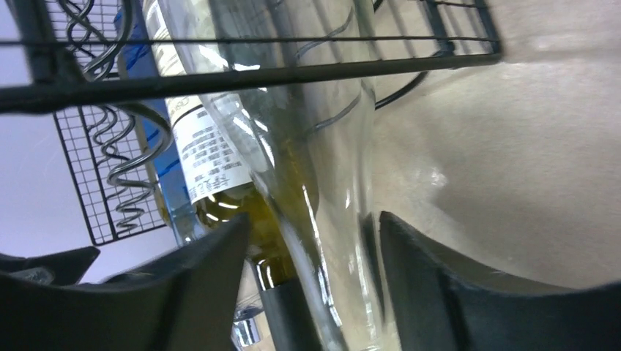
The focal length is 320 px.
**Question:** Is the camera more than 40 cm away from the surface at [86, 229]? (Y/N)
**Answer:** Y

**Question:** is the camera less than 6 cm away from the surface at [541, 258]
(Y/N)
**Answer:** N

**Question:** The surface at [469, 58] and the surface at [549, 213]: distance, in cm?
**Answer:** About 6.2 cm.

